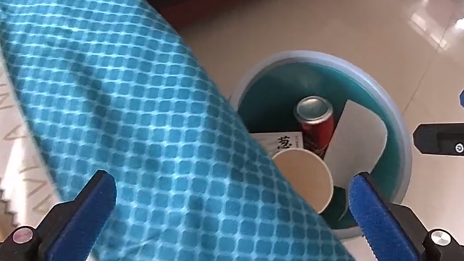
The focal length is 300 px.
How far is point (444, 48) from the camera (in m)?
1.185
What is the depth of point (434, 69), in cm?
107.4
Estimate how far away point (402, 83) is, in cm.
98.2
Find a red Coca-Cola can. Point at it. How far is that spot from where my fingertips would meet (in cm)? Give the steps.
Where the fingertips would meet: at (229, 171), depth ~ 13.1 cm
Red Coca-Cola can: at (314, 115), depth ~ 39.2 cm
Forward = object depth - fingertip depth = 39.2 - 13.1 = 26.1 cm
Right of the fingertips ~ 11.6 cm
Down from the fingertips ~ -0.7 cm
Straight-line distance = sqrt(forward**2 + right**2 + down**2) = sqrt(26.1**2 + 11.6**2 + (-0.7)**2) = 28.6 cm
